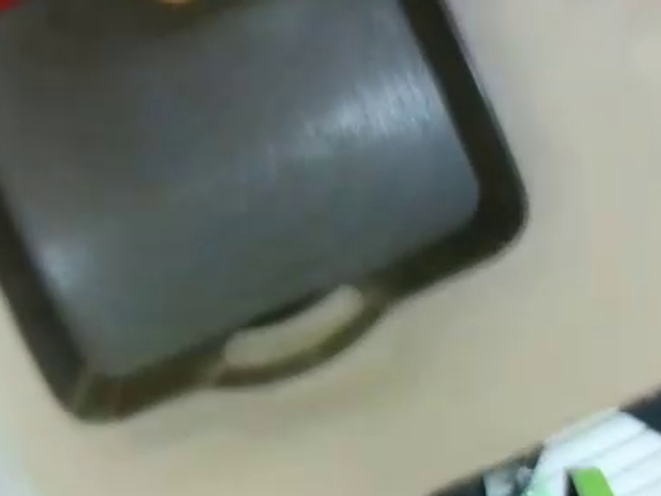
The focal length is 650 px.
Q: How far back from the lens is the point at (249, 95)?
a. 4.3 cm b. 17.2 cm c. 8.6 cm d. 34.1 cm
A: d.
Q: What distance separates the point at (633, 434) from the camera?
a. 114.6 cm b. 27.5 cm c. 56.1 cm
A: c.
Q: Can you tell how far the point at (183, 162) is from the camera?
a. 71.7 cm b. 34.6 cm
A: b.
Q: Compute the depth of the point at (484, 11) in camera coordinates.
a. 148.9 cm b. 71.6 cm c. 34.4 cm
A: c.
